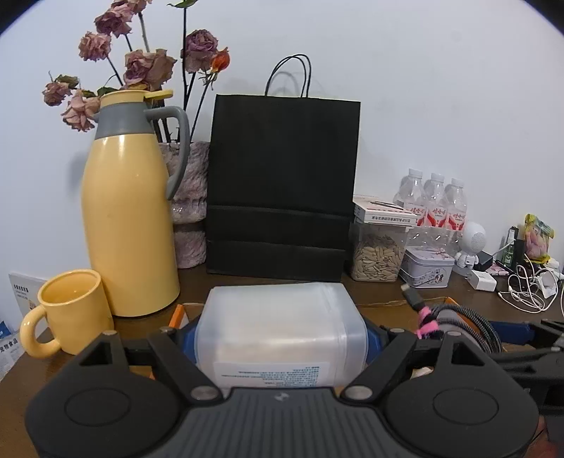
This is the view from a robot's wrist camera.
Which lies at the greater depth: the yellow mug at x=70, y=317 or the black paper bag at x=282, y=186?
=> The black paper bag
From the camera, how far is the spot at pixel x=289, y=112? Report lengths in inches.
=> 15.5 in
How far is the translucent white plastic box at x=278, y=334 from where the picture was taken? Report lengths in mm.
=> 104 mm
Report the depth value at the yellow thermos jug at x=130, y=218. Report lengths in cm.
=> 29.0 cm
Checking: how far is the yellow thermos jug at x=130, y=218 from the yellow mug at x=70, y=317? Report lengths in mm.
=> 145 mm
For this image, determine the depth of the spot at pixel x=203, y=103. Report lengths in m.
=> 0.467 m
